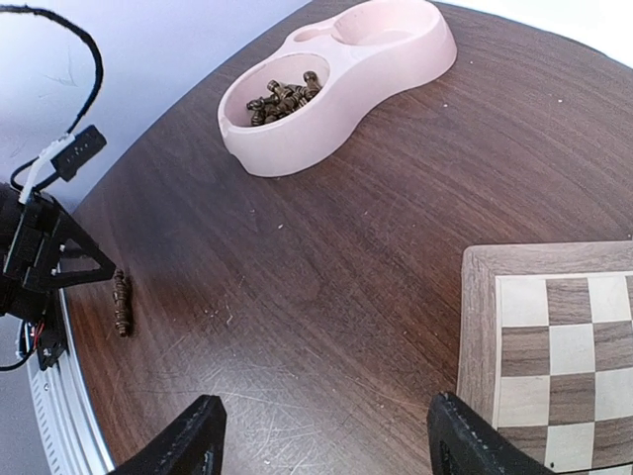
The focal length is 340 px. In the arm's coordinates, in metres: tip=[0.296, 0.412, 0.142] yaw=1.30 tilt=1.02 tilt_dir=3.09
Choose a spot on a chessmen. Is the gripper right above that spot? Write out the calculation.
Chessmen: at (289, 98)
Spot straight below the gripper: (392, 417)
Error right in the image ≈ -0.070 m
Error up in the image ≈ 0.313 m
Image right, in the arm's axes = (cos(yaw), sin(yaw)) = (cos(1.30), sin(1.30)) = (0.267, 0.964)
Image up, in the arm's axes = (-sin(yaw), cos(yaw)) = (-0.964, 0.267)
Move = error right * image right + error up * image up = -0.070 * (0.267, 0.964) + 0.313 * (-0.964, 0.267) = (-0.320, 0.016) m
New position = tip + move = (0.296, 0.412) + (-0.320, 0.016) = (-0.024, 0.428) m
Distance to move = sqrt((-0.320)^2 + 0.016^2) = 0.320 m
Lined up (within 0.02 m)? 0.320 >= 0.02, so no
